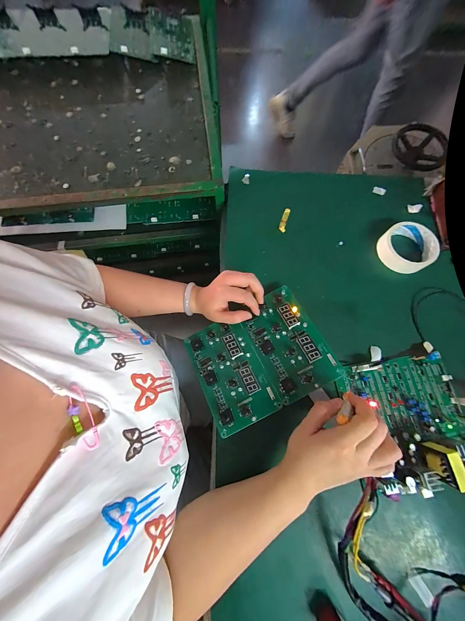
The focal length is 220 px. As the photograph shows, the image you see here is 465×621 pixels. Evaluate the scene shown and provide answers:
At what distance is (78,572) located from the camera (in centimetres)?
15.8

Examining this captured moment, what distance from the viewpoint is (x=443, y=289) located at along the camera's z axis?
390mm

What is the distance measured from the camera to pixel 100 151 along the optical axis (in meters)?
0.456

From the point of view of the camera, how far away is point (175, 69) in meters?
0.527

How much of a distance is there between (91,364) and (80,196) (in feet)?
1.179

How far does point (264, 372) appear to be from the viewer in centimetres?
34.0

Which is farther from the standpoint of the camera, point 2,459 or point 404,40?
point 404,40

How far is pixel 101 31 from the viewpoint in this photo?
1.798 feet

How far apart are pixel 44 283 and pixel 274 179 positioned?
43.2 centimetres

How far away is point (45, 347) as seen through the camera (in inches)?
7.60

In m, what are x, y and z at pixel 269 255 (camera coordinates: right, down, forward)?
(0.071, -0.105, 0.420)

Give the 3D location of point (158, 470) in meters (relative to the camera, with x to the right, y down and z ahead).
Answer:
(-0.080, 0.171, 0.237)

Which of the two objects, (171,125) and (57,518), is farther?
(171,125)

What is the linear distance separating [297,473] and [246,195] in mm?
466

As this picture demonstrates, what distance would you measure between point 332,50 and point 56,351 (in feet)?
5.825

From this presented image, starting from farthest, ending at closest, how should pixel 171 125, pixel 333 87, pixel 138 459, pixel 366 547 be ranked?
pixel 333 87 > pixel 171 125 > pixel 366 547 > pixel 138 459

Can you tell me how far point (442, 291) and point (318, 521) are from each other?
0.422 meters

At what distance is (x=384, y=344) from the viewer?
370 millimetres

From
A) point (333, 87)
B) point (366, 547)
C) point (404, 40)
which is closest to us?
point (366, 547)

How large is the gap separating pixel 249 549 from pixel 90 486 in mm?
212

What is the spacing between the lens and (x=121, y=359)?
247 millimetres

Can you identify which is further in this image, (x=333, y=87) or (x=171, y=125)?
(x=333, y=87)

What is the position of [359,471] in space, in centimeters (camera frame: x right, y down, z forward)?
(14.0, 17.7, 24.3)
